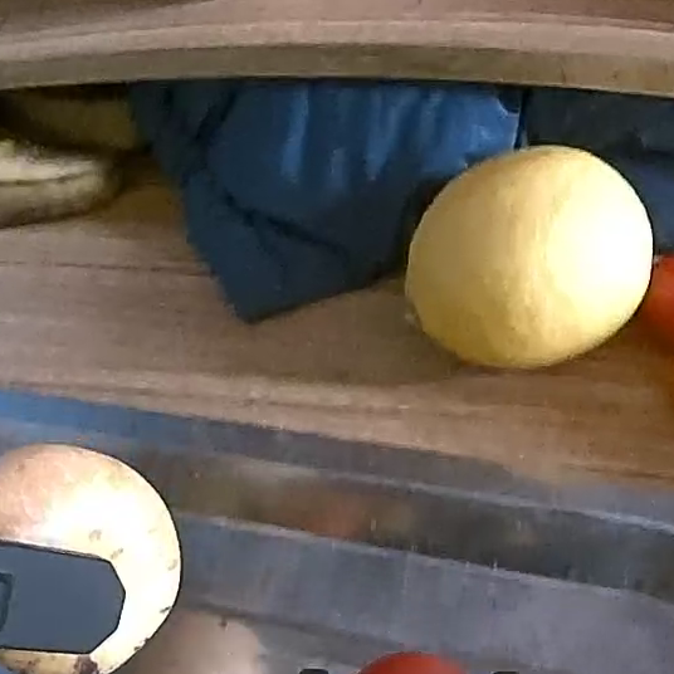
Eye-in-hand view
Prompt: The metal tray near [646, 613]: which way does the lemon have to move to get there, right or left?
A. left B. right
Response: B

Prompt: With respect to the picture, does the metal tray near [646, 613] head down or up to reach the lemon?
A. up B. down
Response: A

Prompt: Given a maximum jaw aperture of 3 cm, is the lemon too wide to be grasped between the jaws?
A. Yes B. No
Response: A

